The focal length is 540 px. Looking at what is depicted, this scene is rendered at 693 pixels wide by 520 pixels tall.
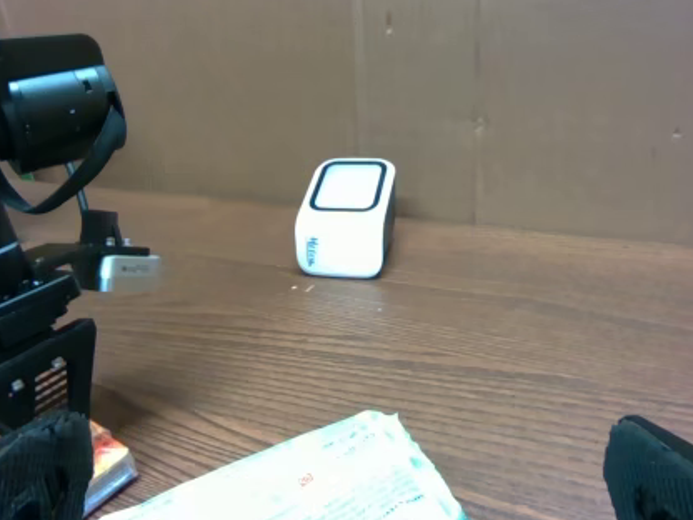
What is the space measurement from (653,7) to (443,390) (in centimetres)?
39.5

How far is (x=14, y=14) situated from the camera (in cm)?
84.0

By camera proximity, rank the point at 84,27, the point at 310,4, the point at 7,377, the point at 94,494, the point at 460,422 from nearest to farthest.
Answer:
the point at 7,377 < the point at 94,494 < the point at 460,422 < the point at 310,4 < the point at 84,27

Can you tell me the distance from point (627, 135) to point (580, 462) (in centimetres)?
35.4

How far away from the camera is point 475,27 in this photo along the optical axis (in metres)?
0.549

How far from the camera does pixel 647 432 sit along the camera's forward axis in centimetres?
8.4

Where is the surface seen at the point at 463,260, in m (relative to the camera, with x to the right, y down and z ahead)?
(0.122, 0.001, 0.561)

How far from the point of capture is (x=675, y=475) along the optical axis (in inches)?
2.96

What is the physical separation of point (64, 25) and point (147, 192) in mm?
276

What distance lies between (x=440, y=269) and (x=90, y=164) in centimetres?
35.6

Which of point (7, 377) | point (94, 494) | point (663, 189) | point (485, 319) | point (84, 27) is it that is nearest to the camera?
point (7, 377)

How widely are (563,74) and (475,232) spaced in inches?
7.56

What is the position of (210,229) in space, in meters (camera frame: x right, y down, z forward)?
(-0.174, -0.040, 0.697)

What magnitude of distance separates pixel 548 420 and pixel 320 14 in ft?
1.632

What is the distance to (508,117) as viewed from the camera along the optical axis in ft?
1.886

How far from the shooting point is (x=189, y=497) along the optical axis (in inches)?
7.46

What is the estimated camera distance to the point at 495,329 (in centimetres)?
44.8

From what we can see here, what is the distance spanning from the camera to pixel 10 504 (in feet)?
0.249

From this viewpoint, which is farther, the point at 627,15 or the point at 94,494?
the point at 627,15

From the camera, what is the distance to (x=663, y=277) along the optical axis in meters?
0.500

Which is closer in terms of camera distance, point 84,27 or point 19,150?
point 19,150

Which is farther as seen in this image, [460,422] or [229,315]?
[229,315]

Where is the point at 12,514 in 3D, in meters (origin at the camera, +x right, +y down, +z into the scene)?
(-0.047, 0.036, 0.077)
